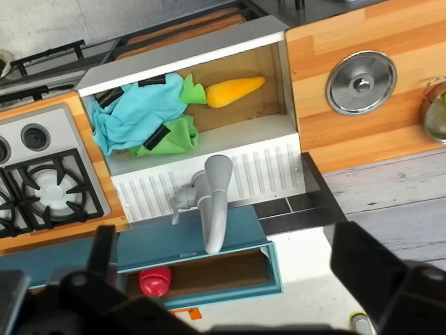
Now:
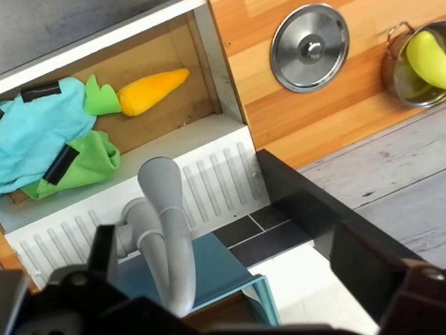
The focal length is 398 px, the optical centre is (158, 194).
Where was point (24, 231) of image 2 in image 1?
[124, 176]
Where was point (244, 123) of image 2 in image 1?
[296, 130]
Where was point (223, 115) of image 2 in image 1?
[285, 117]
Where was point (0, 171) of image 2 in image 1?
[116, 133]
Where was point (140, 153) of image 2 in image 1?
[215, 137]
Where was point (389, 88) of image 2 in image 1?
[423, 123]
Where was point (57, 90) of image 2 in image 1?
[163, 81]
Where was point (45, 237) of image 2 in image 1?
[137, 184]
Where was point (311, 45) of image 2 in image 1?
[361, 81]
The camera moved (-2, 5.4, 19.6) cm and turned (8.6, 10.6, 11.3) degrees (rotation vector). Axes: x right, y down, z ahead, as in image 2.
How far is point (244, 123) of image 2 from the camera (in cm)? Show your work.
In image 1: (296, 130)
Lens distortion: small
Without the rotation = (296, 130) rotated by (-8.6, -10.6, -11.3) degrees = (208, 174)
Shift in y = 174 − 123 = 51 px
Pixels from centre = 174 − 194 = -20 px
Depth = (focal length × move down − pixels from centre × move ahead) / shift = (398 × 5.4 − (-20) × 19.6) / 51 = (2149.2 − (-392)) / 51 = 2541.2 / 51 = 49.8 cm
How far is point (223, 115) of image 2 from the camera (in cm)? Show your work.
In image 1: (285, 117)
Lens distortion: small
Without the rotation = (285, 117) rotated by (-8.6, -10.6, -11.3) degrees = (196, 164)
Shift in y = 164 − 115 = 49 px
Pixels from centre = 164 − 194 = -30 px
Depth = (focal length × move down − pixels from centre × move ahead) / shift = (398 × 5.4 − (-30) × 19.6) / 49 = (2149.2 − (-588)) / 49 = 2737.2 / 49 = 55.9 cm
